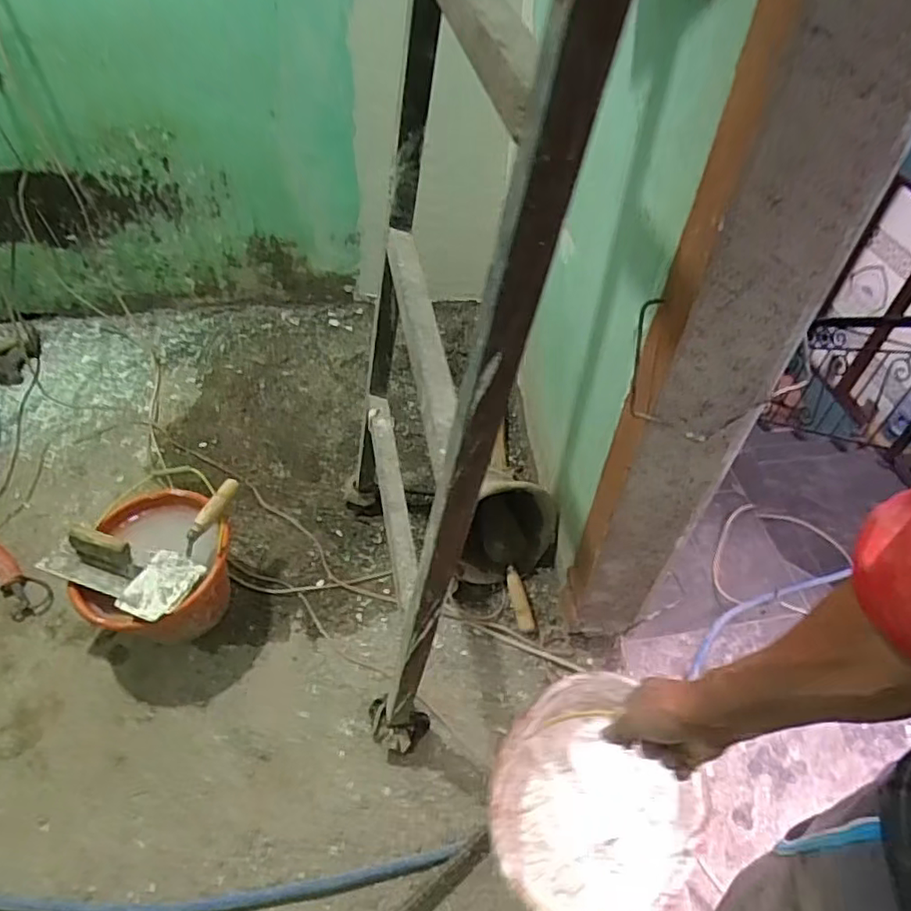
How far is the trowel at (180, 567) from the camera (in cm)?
112.7
